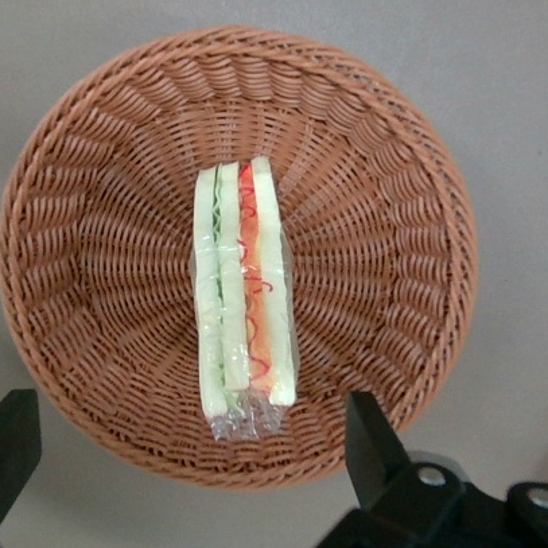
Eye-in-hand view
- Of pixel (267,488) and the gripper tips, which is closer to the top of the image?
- the gripper tips
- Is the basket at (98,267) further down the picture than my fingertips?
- no
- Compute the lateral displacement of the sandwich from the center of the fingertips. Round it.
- 2 cm right
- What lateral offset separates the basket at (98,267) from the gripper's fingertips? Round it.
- 8 cm left
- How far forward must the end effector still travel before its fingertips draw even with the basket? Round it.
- 21 cm
